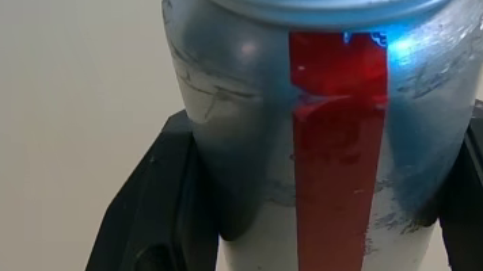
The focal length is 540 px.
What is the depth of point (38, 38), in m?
0.41
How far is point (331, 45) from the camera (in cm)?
7.0
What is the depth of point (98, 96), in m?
0.34
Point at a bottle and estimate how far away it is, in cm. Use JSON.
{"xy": [326, 76], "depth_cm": 7.2}
